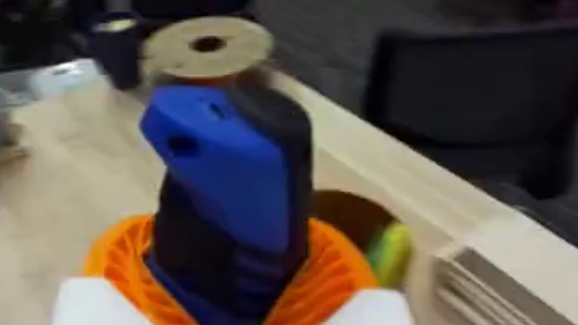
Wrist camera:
Tell me the distance between the screwdriver near x=223, y=197 and the spot at x=184, y=290. Measure in m.
0.032 m

Who's farther from the camera here, the spot at x=184, y=290 or the spot at x=333, y=163?
the spot at x=333, y=163

Estimate the camera's range to the spot at x=255, y=242. Measure in m.
0.165 m

Tell me how far into the scene the screwdriver near x=223, y=197 sits, measured from the camera. Measure in m.
0.161 m

which one is more distant the spot at x=205, y=138 or the spot at x=294, y=54
the spot at x=294, y=54

Camera-to-spot at x=453, y=5 range, in m?
3.382 m

